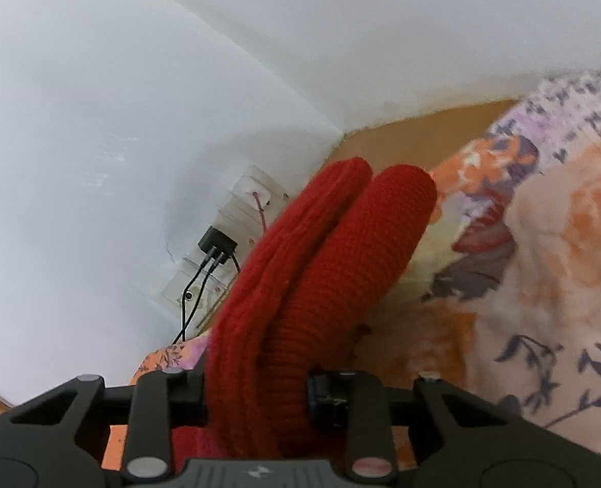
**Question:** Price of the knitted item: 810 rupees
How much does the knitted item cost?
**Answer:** 810 rupees

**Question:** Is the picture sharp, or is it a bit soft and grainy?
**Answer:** A bit soft and grainy

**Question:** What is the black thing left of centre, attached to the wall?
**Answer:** A plug or charger with black cables

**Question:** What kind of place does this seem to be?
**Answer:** It looks like an indoor room with plain white walls and a flower-patterned fabric spread over a surface.

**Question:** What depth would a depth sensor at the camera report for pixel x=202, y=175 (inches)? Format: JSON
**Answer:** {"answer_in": 22.7}

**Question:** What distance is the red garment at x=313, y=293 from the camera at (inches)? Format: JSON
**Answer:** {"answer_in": 4.8}

